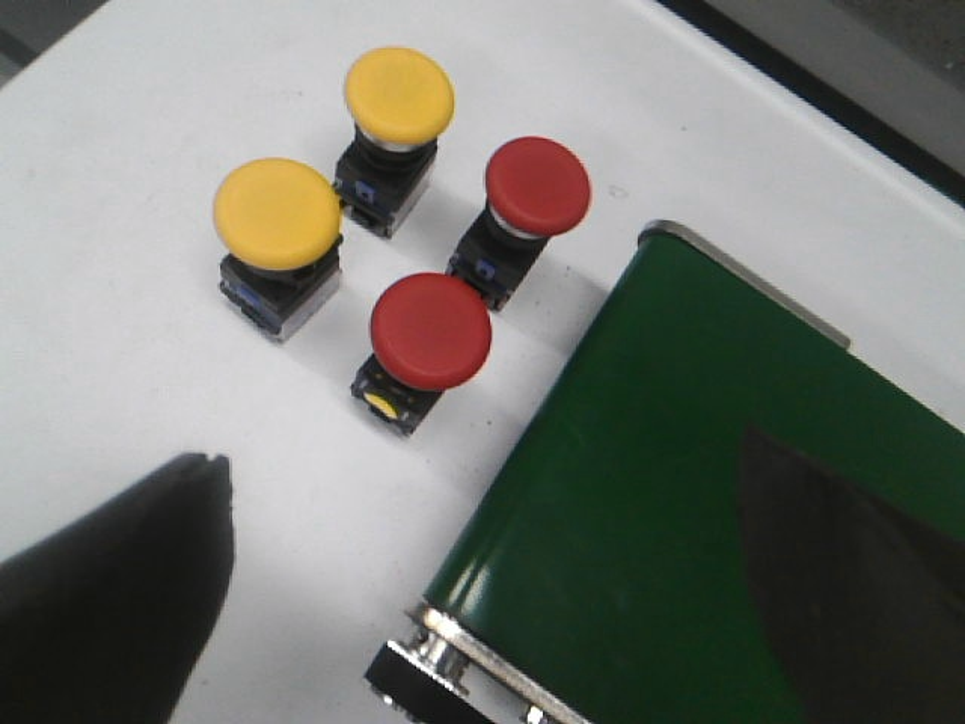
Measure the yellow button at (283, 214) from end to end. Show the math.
Real size ≈ 3.8 cm
Edges: (214, 214), (340, 214)
Size in pixels = 340 - 214 = 126 px
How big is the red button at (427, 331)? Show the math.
Real size ≈ 3.7 cm
Edges: (371, 331), (490, 331)
Size in pixels = 490 - 371 = 119 px
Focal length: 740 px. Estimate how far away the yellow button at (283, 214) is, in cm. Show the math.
Depth = focal length × real size / size in pixels = 740 × 3.8 / 126 = 22.3 cm
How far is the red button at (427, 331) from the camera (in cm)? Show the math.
Depth = focal length × real size / size in pixels = 740 × 3.7 / 119 = 23.0 cm
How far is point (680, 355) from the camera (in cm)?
25.3
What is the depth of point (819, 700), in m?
0.095
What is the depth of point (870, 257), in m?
0.372
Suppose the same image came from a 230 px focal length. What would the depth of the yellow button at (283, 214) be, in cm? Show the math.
Depth = focal length × real size / size in pixels = 230 × 3.8 / 126 = 6.9 cm
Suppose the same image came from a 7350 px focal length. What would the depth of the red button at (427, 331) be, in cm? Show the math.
Depth = focal length × real size / size in pixels = 7350 × 3.7 / 119 = 228.5 cm
